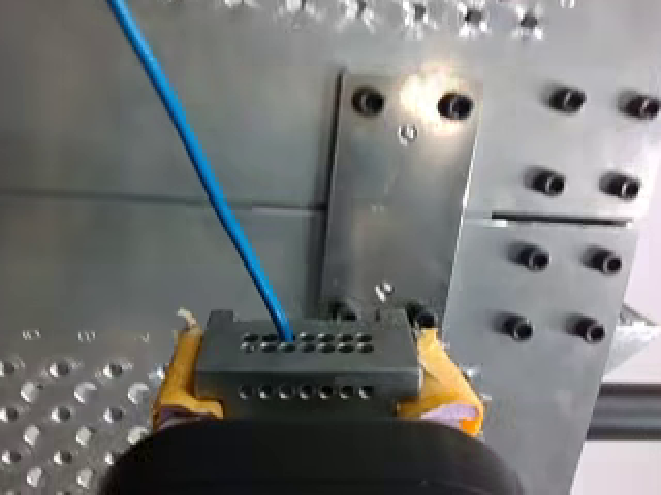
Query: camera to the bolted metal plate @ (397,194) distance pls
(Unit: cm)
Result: 22.7cm.
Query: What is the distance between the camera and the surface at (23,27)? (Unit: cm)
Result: 19.6cm.
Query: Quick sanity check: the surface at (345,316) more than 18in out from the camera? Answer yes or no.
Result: No.
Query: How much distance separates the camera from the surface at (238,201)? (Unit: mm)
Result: 223mm.
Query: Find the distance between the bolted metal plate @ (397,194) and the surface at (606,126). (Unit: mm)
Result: 81mm.
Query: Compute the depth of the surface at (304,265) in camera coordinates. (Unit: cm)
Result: 23.4cm.
